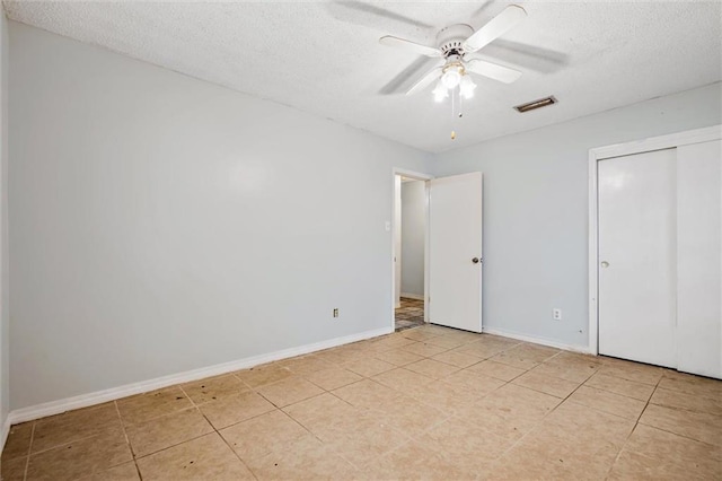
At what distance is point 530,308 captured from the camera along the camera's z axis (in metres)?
3.95

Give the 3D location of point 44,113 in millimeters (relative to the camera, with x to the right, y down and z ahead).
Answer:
(-2085, -836, 2186)

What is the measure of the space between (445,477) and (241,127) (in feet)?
9.94

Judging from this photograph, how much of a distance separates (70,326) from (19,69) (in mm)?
1697

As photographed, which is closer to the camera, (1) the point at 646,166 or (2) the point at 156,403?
(2) the point at 156,403

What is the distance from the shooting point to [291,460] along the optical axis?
1752mm

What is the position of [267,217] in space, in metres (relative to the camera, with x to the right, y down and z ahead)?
(-0.90, -0.22, 3.21)

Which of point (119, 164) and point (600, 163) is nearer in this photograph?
point (119, 164)

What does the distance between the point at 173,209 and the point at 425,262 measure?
3402 mm

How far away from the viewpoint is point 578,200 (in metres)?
3.60

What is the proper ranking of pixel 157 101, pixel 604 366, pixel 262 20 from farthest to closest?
1. pixel 604 366
2. pixel 157 101
3. pixel 262 20

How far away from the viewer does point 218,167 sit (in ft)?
9.52

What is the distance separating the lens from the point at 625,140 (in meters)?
3.31

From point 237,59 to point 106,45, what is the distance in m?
0.89

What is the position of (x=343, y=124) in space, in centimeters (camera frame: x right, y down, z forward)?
(-20, -135, 387)

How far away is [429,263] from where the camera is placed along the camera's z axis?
4875 millimetres

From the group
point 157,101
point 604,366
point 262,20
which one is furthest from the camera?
point 604,366

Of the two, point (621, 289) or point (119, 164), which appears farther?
point (621, 289)

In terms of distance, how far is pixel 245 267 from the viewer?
306cm

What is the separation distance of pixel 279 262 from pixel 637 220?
11.7 ft

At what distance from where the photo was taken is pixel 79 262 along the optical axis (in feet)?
7.52

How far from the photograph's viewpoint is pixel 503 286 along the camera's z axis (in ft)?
13.8

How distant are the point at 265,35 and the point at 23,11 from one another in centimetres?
143
